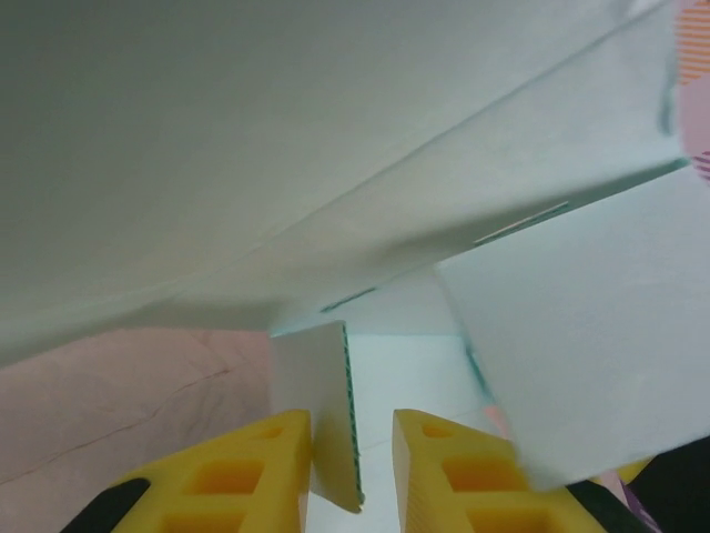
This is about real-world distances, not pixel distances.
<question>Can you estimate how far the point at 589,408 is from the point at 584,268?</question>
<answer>Best guess: 2.0 cm.</answer>
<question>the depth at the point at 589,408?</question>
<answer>Its depth is about 6.1 cm.</answer>
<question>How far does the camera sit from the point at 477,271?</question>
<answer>6.9 cm.</answer>
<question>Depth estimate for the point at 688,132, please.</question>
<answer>52.9 cm.</answer>
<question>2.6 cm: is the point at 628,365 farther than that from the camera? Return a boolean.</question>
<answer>True</answer>
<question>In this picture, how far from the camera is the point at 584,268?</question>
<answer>6.6 cm from the camera.</answer>
